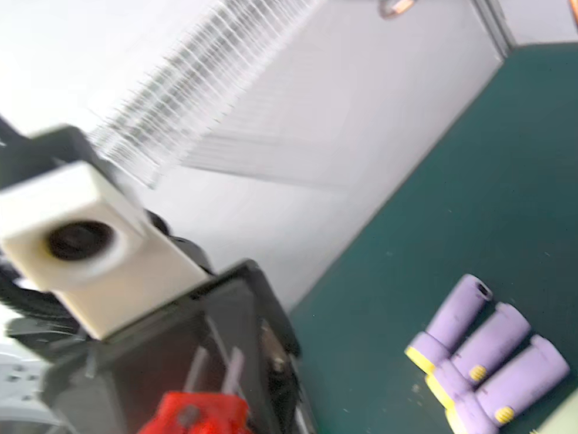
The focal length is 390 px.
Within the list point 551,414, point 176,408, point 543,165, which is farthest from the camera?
point 543,165

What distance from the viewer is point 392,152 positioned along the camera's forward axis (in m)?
0.767

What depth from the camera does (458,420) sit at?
12.99 inches

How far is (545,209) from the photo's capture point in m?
0.456

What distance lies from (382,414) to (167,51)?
558 mm

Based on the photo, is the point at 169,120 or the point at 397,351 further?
the point at 169,120

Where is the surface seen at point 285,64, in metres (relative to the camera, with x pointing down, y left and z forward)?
(-0.234, -0.005, 0.700)

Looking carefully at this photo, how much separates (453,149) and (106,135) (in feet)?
1.817

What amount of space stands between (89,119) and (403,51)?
50.9 cm

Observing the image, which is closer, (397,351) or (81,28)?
(397,351)

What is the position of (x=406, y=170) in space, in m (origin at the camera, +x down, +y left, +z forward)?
(-0.089, -0.243, 0.783)

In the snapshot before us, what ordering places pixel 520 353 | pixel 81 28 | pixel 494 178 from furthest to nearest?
pixel 81 28 > pixel 494 178 > pixel 520 353

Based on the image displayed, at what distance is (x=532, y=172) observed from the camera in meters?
0.515

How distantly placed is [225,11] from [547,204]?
0.524 meters

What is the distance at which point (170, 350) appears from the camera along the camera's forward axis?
17.8 centimetres

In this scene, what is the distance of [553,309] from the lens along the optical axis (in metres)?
0.367

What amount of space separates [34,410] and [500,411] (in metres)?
0.437

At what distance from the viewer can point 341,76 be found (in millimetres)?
718

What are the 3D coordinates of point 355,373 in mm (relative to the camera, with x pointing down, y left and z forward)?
(206, -96, 543)

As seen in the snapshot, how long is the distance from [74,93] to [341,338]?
0.492 meters

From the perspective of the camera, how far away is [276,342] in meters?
0.208

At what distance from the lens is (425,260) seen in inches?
22.72

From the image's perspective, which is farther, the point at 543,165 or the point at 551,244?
the point at 543,165
